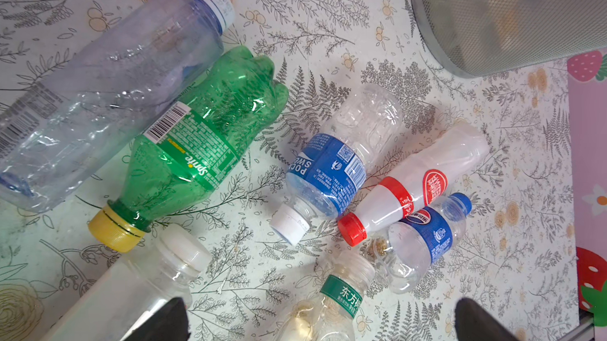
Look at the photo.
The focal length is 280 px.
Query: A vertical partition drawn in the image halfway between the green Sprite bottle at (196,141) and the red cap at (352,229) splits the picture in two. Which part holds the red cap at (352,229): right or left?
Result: right
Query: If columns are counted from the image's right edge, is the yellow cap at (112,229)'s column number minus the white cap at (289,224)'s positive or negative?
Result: positive
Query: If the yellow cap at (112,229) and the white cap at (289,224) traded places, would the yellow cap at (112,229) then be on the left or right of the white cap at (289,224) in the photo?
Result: right
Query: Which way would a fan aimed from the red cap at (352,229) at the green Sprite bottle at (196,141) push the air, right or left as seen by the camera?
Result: left
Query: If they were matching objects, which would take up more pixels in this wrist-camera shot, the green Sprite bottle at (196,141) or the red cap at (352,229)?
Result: the green Sprite bottle
